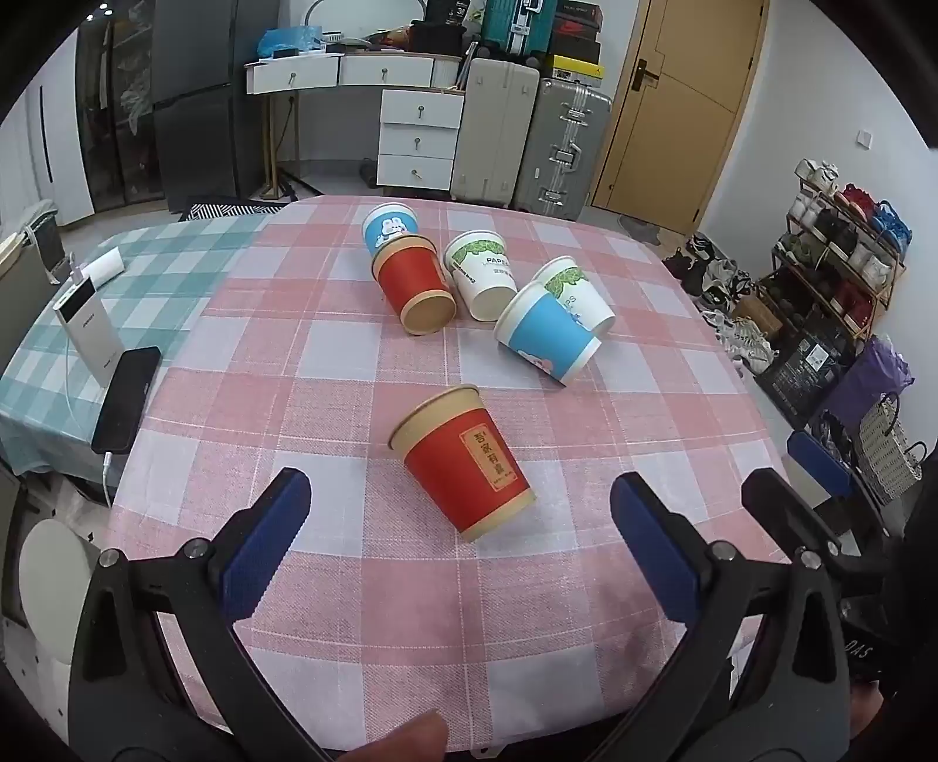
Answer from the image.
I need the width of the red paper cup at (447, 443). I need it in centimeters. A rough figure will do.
Close to 6 centimeters.
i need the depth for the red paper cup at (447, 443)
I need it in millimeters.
I'd estimate 208 millimeters.
